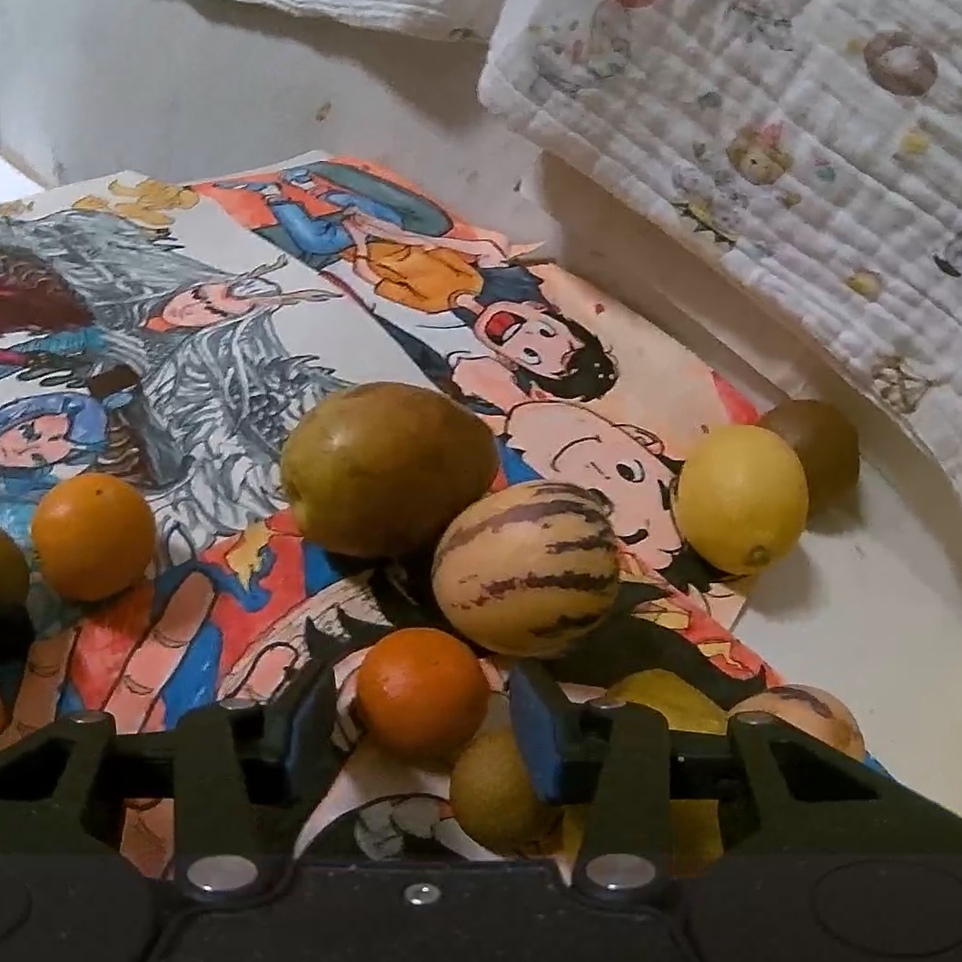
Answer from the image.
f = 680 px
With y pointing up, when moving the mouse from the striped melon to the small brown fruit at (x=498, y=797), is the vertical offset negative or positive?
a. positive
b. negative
b
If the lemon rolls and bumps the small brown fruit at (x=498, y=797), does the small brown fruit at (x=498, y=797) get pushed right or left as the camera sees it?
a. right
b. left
b
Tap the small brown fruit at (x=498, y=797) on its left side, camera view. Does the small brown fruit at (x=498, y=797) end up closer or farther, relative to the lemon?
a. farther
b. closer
b
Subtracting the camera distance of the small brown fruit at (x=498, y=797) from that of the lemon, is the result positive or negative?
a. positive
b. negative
a
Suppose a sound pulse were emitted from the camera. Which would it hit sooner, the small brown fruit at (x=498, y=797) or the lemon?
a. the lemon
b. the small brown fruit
b
